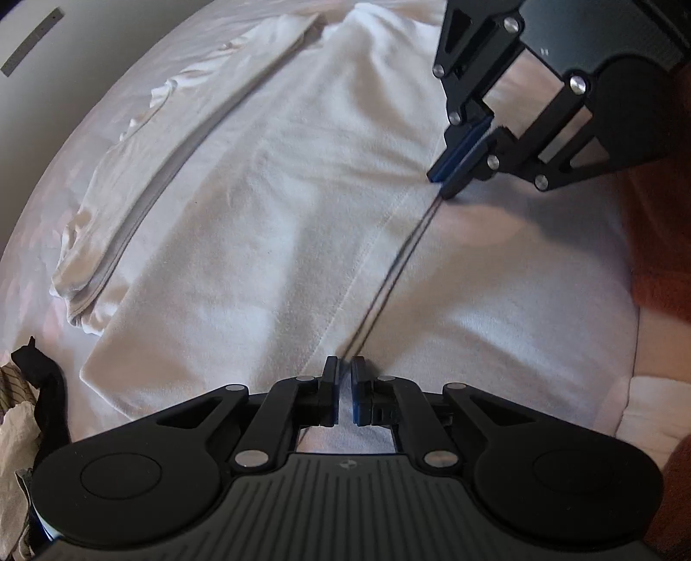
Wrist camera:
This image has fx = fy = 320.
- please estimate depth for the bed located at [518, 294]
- Approximately 14.5 centimeters.
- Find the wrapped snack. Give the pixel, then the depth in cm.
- I can't tell, because I don't see any wrapped snack.
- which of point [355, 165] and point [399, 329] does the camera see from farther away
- Point [355, 165].
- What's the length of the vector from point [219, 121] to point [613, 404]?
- Approximately 38.7 centimeters.
